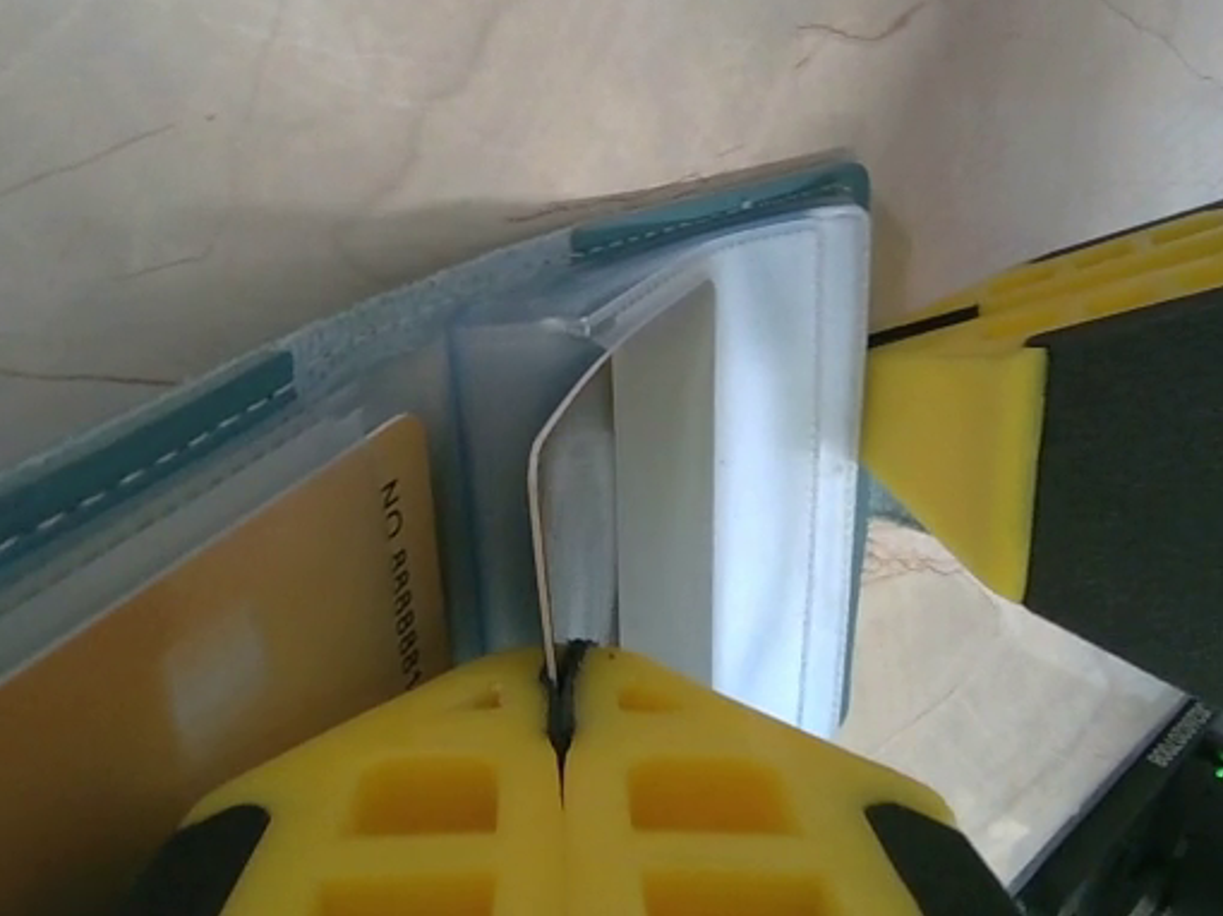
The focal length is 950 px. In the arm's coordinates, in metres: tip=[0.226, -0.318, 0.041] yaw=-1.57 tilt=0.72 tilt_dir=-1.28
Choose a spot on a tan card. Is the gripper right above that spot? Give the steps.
Tan card: pixel (164, 706)
Going straight down, the gripper lands at: (488, 649)
Offset right in the picture ≈ -0.035 m
Offset up in the picture ≈ 0.012 m (measured in the arm's xy plane; from this camera angle, the point appears below the landing spot)
Picture right, in the arm's axes = (cos(yaw), sin(yaw)) = (cos(-1.57), sin(-1.57)) = (0.001, -1.000)
Picture up, in the arm's axes = (-sin(yaw), cos(yaw)) = (1.000, 0.001)
Move = offset right × picture right + offset up × picture up = -0.035 × (0.001, -1.000) + 0.012 × (1.000, 0.001) = (0.012, 0.035) m
Target = tip + move = (0.226, -0.318) + (0.012, 0.035) = (0.238, -0.283) m
Distance to move = √(0.012² + 0.035²) = 0.037 m
Lined up (within 0.02 m)? 0.037 ≥ 0.02, so no
